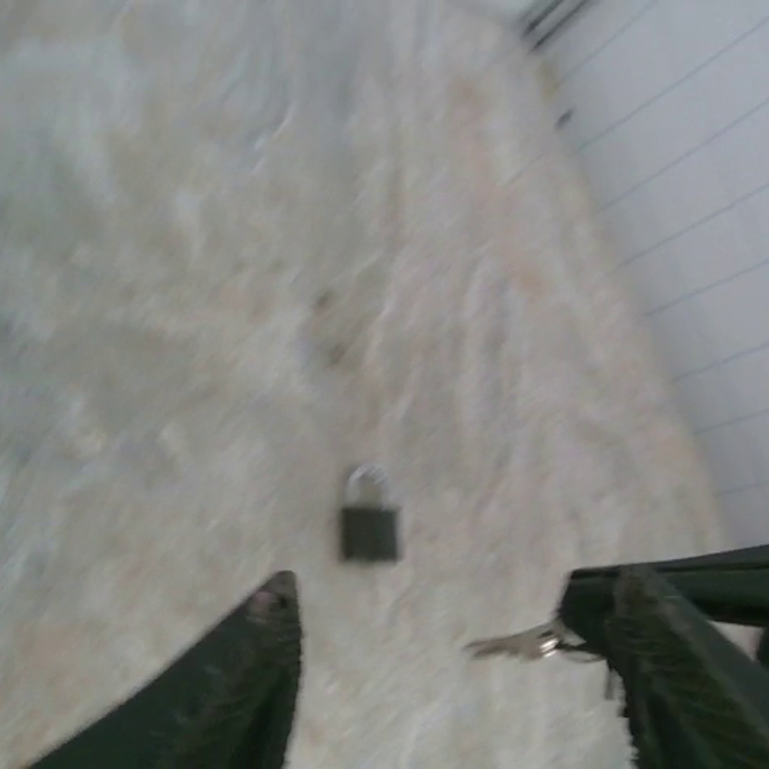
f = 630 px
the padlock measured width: 3.0 cm.
